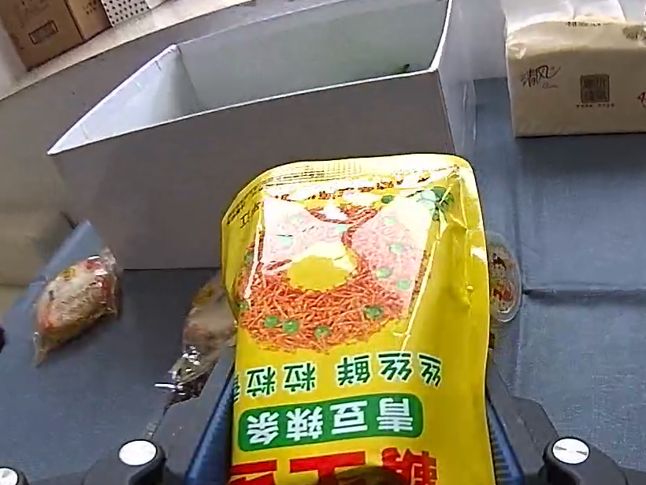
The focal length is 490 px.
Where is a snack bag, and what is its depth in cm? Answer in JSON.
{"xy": [356, 285], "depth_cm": 10.6}
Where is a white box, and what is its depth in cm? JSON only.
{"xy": [224, 124], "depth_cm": 25.8}
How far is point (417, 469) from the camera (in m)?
0.082
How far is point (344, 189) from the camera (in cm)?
12.7
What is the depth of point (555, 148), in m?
0.345
